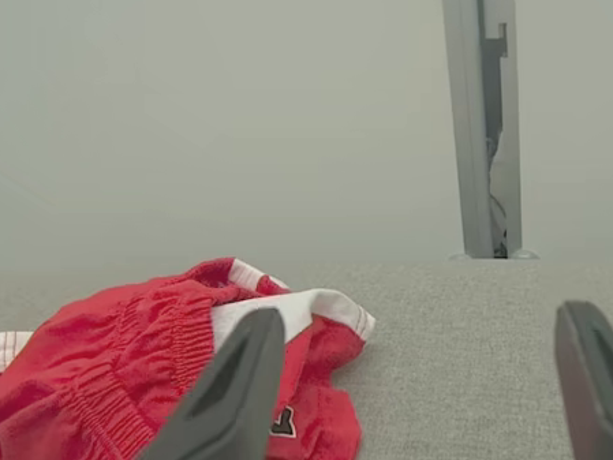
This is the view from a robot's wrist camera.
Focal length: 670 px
The point at [602, 355] vs the garment seen at [126, 389]: is the first one farther from the camera? (Y/N) N
Depth to the point at [109, 190], please. Roughly is fine. 36 in
Looking at this photo, what's the depth of the point at [412, 290]? Roughly is fine. 17 in
Find the depth of the point at [179, 19]. Roughly is fine. 31 in
Where along the depth axis is the point at [572, 27], counting from the camera? Roughly is fine. 26 in
What's the depth to the point at [400, 36]? Roughly is fine. 28 in
What's the 3D distance the garment seen at [126, 389] to the point at [179, 19]? Roughly is fine. 24 in
